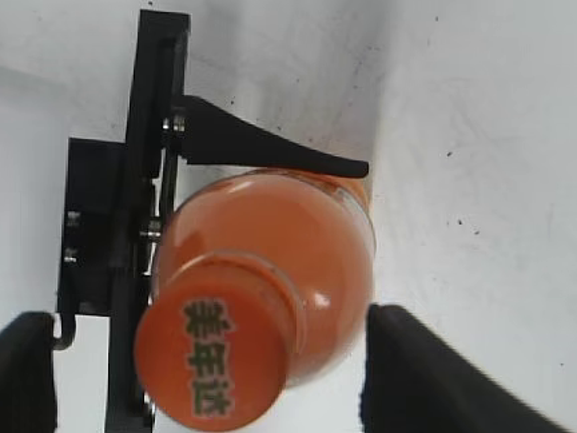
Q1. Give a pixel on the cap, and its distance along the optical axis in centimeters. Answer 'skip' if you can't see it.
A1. (214,360), 11.7 cm

